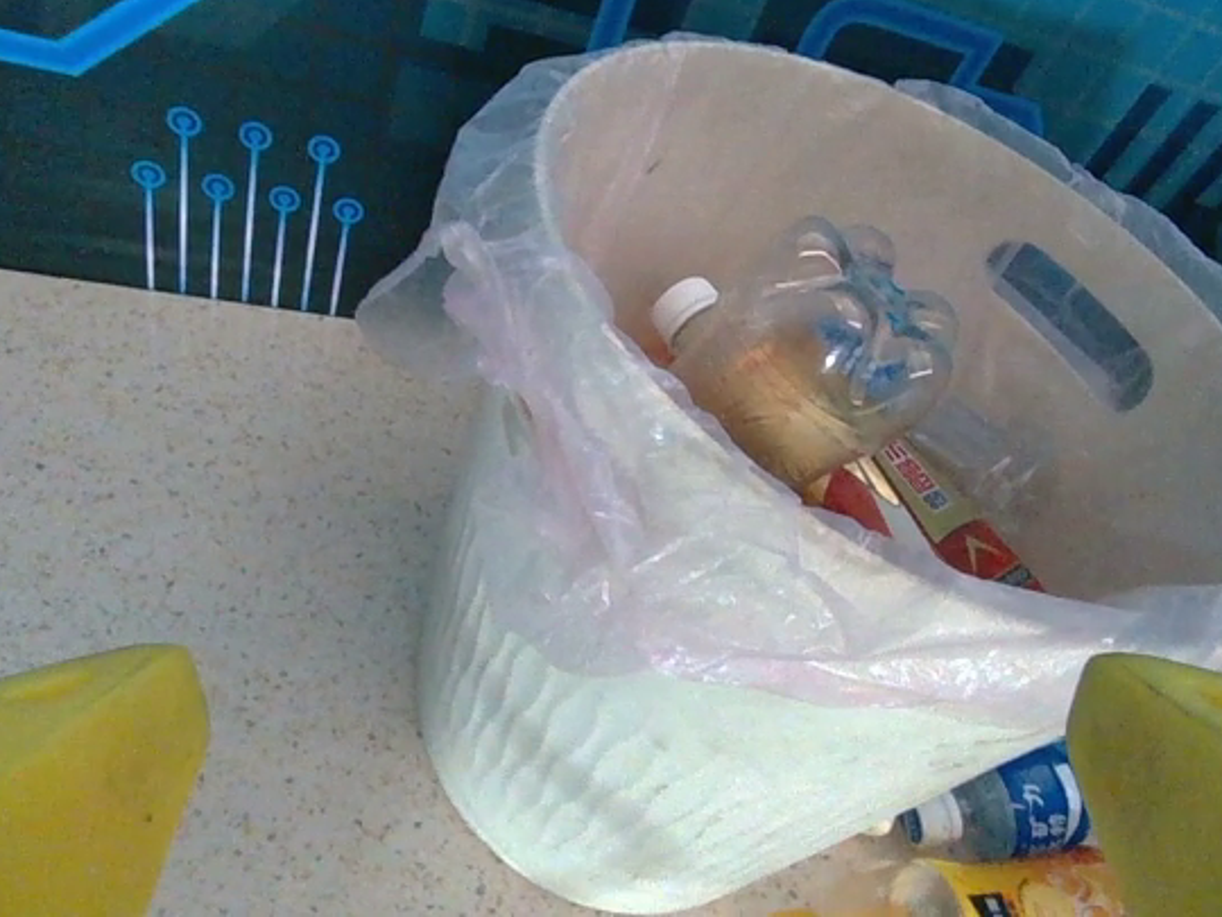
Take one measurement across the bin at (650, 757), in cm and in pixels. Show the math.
Real size: about 26.0 cm
Edge pixels: (647, 43), (954, 784)
Size in pixels = sqrt((954 - 647)^2 + (784 - 43)^2) = 802 px
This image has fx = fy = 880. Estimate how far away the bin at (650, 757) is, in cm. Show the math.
Depth = focal length * real size / size in pixels = 880 * 26.0 / 802 = 28.5 cm
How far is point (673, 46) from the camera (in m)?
0.32
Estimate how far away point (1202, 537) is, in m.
0.28
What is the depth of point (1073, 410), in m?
0.36
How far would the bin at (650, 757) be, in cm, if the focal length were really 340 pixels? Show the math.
Depth = focal length * real size / size in pixels = 340 * 26.0 / 802 = 11.0 cm
